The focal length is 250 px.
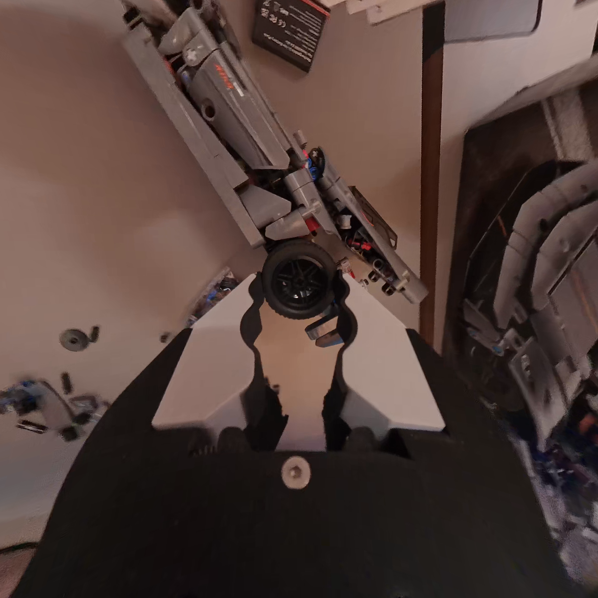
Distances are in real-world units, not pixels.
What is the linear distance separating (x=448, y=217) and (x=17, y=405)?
1.576 feet

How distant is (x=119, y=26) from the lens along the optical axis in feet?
0.619

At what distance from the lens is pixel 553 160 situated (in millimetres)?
180

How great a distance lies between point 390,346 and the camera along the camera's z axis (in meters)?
0.085

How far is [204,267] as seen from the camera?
0.832 ft

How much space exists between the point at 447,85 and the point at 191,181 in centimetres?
25.6

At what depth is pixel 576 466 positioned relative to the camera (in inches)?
7.44

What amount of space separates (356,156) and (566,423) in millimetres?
282

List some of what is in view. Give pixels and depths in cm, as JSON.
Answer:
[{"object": "wheel", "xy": [298, 279], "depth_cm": 14.0}]

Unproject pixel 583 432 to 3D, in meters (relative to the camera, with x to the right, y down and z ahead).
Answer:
(0.207, 0.097, 0.182)

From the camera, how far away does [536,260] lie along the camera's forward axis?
20.0cm

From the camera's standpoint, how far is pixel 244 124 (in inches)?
4.63

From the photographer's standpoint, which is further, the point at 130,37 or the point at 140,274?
the point at 140,274

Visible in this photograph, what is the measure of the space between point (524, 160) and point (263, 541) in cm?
28.7

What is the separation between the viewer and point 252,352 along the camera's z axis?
0.082 m

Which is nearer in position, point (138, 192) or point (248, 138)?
point (248, 138)

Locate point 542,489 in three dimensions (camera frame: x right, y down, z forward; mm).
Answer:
(212, 166, 219)

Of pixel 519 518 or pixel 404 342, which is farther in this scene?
pixel 404 342
